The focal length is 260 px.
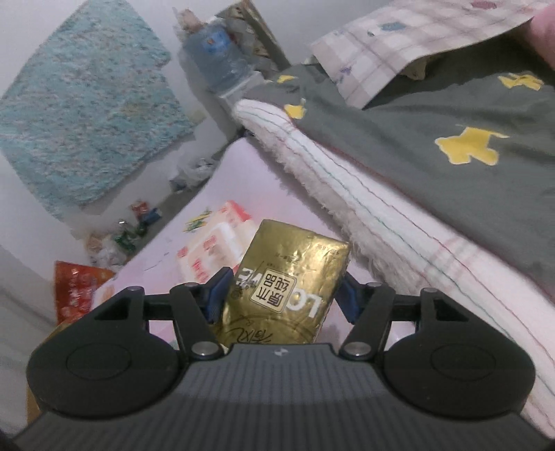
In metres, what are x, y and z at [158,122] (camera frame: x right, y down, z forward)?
(-0.754, -0.595, 1.432)

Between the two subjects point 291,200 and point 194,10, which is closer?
point 291,200

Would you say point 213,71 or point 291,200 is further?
point 213,71

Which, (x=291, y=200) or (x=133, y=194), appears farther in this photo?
(x=133, y=194)

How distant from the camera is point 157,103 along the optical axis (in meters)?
1.38

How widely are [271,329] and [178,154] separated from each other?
1.68m

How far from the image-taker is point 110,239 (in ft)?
5.15

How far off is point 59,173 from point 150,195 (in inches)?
27.03

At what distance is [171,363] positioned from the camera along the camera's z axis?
0.05m

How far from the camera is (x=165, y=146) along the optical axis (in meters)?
1.51

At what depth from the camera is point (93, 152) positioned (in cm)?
129.9

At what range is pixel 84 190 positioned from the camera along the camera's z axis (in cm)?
135.3

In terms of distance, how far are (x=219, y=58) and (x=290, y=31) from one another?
23.03 inches

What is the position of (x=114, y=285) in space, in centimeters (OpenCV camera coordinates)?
(-43.4, 17.7, 57.7)

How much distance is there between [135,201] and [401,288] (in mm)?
1740

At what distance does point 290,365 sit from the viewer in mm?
53

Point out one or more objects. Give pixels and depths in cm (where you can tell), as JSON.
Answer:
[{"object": "bed", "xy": [370, 156]}, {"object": "gold tissue pack", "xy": [288, 284], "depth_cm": 11.8}]

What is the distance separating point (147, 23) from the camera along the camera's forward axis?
1.11 meters
